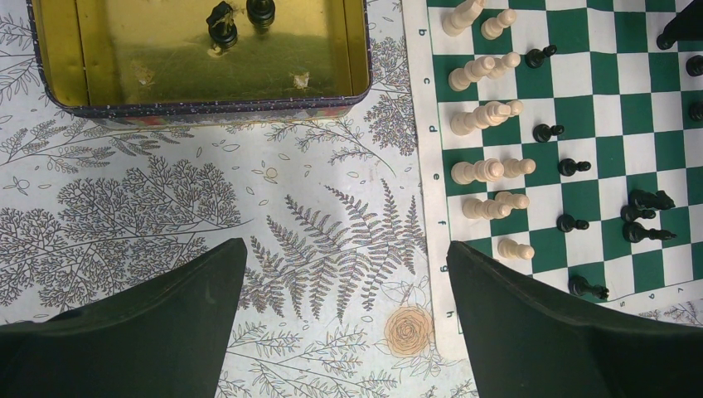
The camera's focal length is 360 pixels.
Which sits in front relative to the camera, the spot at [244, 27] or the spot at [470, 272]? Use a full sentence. Out of the spot at [244, 27] and the spot at [470, 272], closest to the camera is the spot at [470, 272].
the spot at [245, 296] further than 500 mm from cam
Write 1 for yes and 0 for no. 0
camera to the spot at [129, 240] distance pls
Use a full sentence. As far as I can tell, the spot at [129, 240] is 229 mm from the camera.
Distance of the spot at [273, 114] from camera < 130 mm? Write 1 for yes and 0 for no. 0
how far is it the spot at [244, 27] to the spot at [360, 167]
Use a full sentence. The vector from the spot at [244, 27] to the spot at [360, 167] has a length of 125 mm.
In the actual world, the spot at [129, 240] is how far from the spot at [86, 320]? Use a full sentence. The Euclidean distance from the spot at [129, 240] to the spot at [86, 320] measures 188 mm.
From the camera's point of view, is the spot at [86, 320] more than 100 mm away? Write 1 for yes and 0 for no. 0
